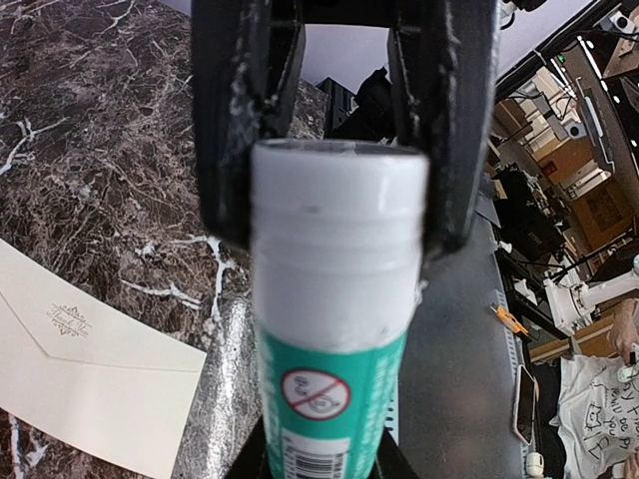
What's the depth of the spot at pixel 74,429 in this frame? 0.169 m
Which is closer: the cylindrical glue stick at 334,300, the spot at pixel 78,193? The cylindrical glue stick at 334,300
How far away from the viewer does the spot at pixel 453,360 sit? 0.445 m
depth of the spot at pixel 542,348 1.320 m
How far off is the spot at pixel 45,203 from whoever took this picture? 0.229 m
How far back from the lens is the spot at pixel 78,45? 0.320 m
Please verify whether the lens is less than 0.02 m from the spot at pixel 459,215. No
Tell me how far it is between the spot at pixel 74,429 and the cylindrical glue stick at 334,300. 0.240 m
